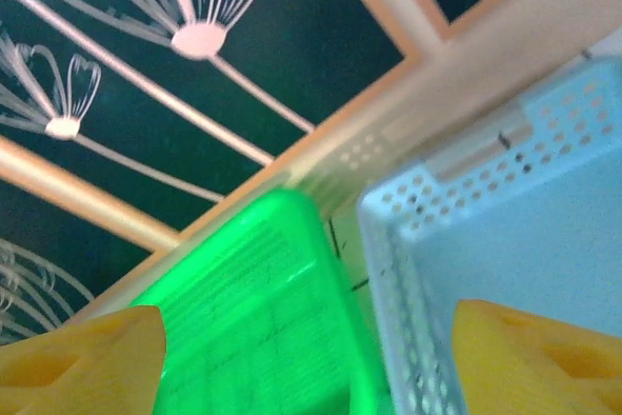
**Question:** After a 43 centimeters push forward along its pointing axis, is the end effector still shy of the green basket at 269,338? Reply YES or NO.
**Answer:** NO.

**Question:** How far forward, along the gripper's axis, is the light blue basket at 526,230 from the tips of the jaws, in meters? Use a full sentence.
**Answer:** Measured along the approach axis, the fingertips are short of the light blue basket at 526,230 by 0.200 meters.

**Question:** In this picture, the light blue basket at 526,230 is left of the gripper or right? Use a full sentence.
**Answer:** With respect to the fingers, the light blue basket at 526,230 is located on the right.

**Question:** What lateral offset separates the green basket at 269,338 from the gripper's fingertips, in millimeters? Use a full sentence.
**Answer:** Compared with the fingertips, the green basket at 269,338 sits off to the side by 31 millimeters left.

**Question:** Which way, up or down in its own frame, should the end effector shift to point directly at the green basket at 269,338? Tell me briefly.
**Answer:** You'd move down.

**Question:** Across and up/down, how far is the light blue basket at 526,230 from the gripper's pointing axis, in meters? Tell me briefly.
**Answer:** It's 0.176 meters right and 0.111 meters down.

